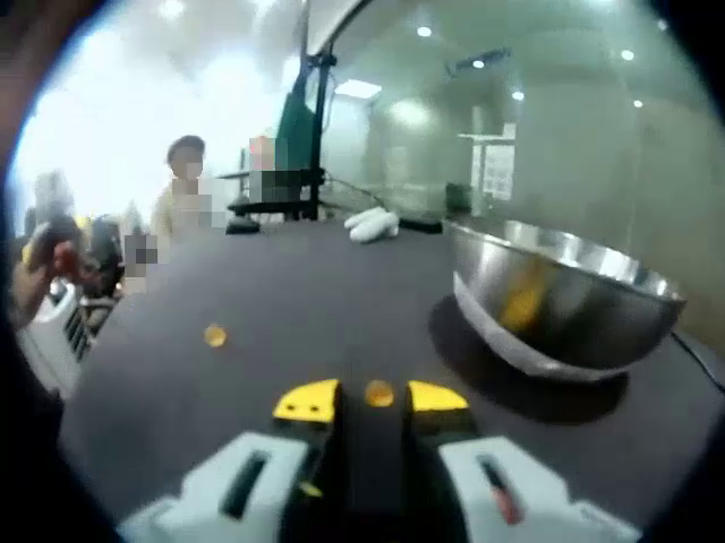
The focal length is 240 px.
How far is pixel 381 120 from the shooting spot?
2.930 ft

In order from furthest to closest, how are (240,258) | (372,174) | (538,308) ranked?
1. (372,174)
2. (240,258)
3. (538,308)

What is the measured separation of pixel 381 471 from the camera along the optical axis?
78mm

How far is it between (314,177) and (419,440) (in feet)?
2.883

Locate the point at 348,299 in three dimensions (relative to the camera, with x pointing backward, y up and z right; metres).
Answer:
(-0.235, -0.025, -0.024)

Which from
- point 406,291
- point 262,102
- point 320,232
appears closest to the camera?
point 406,291

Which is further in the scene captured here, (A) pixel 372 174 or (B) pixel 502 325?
(A) pixel 372 174

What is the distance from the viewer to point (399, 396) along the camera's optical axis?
123 millimetres

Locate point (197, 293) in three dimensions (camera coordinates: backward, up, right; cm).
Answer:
(-21.6, -2.2, -19.7)

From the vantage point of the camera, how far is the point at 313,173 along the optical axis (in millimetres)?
798

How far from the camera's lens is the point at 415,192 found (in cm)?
80.3

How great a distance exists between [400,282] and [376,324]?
9.7cm

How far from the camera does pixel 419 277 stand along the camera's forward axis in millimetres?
301

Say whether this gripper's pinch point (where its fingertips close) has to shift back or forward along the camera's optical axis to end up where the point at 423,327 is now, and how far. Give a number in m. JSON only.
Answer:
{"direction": "forward", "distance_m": 0.065}

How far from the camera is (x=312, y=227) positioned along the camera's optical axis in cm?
59.1

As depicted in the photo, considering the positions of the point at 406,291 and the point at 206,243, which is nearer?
the point at 406,291

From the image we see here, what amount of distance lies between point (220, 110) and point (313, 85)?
286.5 cm

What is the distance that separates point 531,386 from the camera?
0.121 m

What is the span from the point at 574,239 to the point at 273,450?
289 millimetres

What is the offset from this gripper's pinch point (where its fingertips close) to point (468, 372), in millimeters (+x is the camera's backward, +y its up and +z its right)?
(-13, -11, 53)

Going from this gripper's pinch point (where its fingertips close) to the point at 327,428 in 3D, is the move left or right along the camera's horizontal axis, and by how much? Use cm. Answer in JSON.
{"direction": "left", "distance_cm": 2.6}

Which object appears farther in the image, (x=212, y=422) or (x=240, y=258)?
(x=240, y=258)

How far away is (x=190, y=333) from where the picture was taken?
15.1 cm

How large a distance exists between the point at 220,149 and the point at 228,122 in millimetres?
405

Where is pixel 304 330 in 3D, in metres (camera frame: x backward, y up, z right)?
(-0.178, -0.045, -0.053)

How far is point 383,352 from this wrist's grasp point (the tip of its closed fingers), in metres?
0.033

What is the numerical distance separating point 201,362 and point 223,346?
0.024m
